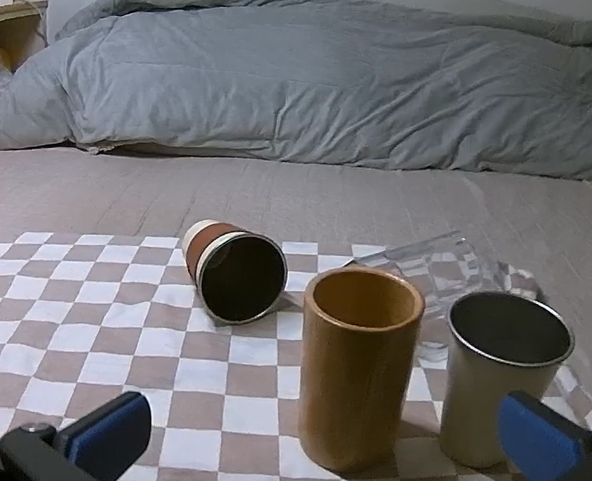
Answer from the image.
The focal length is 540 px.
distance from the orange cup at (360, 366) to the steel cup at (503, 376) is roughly 83 mm
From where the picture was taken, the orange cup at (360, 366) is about 287 mm away.
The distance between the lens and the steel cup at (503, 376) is 282 mm.
